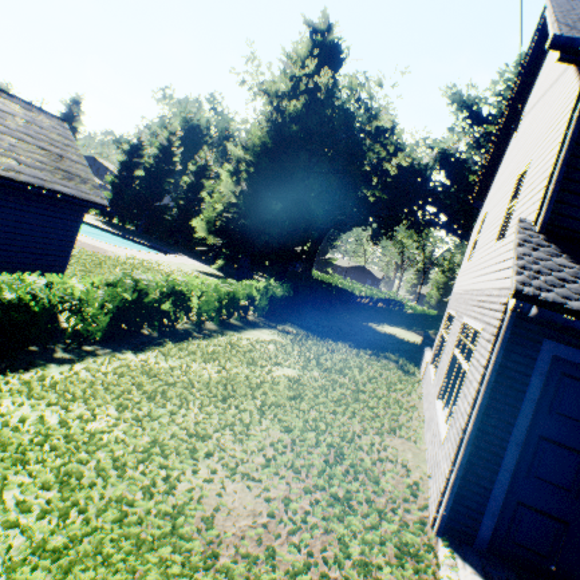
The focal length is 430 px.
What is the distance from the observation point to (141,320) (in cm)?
1300

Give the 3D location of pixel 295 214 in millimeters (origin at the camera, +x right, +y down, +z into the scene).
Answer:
(542, -6607, 36996)

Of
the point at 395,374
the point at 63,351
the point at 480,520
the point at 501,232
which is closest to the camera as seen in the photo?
the point at 480,520

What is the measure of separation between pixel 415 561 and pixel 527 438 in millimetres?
2161

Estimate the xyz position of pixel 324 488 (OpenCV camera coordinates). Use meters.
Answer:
(0.52, 2.82, 6.35)

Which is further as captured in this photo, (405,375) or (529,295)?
(405,375)

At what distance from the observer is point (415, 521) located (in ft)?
19.9

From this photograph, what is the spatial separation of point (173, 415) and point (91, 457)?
184 centimetres

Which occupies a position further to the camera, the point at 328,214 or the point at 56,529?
the point at 328,214

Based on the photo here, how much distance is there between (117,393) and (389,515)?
17.3ft

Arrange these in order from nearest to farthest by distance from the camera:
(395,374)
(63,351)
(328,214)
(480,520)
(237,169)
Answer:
(480,520)
(63,351)
(395,374)
(237,169)
(328,214)

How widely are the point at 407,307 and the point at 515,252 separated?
65.0 meters

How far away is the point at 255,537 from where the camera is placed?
5.27 m

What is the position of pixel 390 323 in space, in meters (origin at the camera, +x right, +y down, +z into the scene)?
(9.11, 2.93, 38.34)

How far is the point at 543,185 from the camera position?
583cm

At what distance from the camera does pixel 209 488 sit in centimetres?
599

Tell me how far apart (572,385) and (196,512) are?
509 centimetres

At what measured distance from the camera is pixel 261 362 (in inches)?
534

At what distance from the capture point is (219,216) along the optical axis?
3557 centimetres

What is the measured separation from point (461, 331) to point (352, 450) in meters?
3.82

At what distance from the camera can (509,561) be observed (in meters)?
5.86

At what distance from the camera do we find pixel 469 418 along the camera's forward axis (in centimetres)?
596

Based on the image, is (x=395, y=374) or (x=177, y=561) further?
(x=395, y=374)
